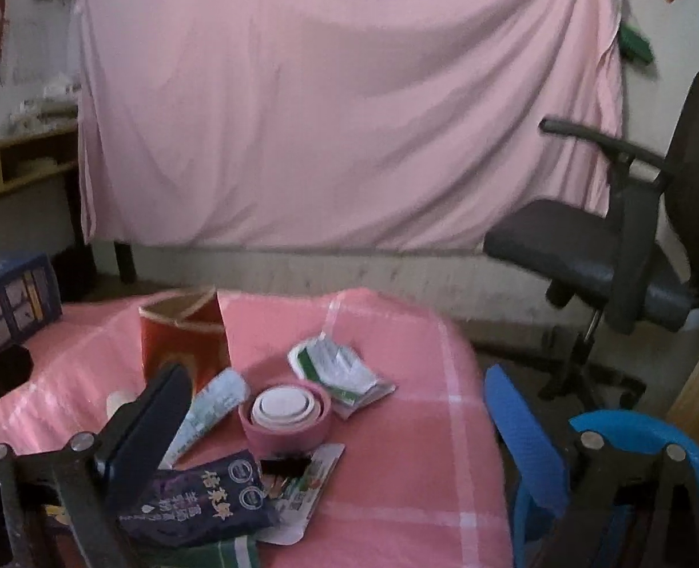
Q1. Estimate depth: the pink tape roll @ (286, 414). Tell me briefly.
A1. Somewhere near 19.6 cm.

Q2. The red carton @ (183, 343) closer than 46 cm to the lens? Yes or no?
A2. yes

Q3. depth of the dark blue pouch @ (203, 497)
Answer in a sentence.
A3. It's 13.1 cm away.

